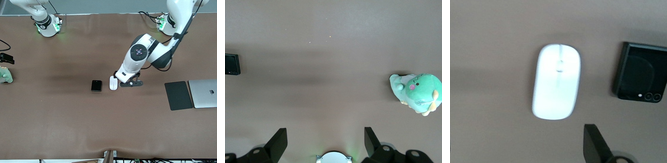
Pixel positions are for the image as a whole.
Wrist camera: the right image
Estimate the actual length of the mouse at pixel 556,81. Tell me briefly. Estimated 4.3 in.
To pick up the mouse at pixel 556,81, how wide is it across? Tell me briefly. 2.3 in or so.
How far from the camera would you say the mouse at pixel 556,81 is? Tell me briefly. Somewhere near 12.0 in.
